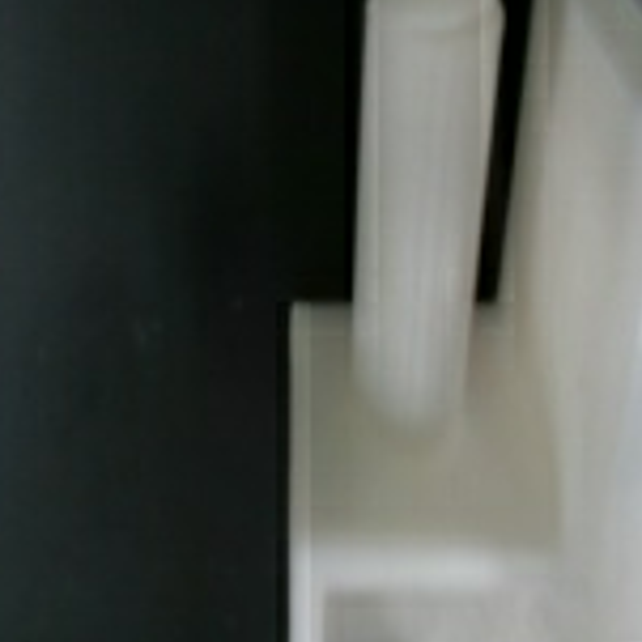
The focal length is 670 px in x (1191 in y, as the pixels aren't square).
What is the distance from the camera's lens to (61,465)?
0.357ft

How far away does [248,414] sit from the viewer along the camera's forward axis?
0.351ft

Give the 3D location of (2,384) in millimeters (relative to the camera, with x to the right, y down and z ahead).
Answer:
(-50, 6, 104)

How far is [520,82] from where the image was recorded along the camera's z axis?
93mm

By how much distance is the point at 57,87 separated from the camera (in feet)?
0.297

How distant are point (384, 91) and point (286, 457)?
1.86 inches

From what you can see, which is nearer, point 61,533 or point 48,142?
point 48,142

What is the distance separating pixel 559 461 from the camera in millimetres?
84

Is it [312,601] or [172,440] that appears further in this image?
[172,440]

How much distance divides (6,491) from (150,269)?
3.6cm

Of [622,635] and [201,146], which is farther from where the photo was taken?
[622,635]

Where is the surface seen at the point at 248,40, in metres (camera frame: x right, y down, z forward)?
(-0.010, -0.021, 0.089)

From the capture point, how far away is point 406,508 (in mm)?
80

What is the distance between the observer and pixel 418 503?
0.080m

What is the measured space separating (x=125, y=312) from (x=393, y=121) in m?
0.048

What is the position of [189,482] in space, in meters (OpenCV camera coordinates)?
(-0.022, 0.015, 0.110)

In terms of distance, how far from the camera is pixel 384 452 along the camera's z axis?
84 mm

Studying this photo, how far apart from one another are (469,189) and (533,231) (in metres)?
0.018

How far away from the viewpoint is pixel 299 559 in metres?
0.078

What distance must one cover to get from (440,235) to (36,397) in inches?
2.59
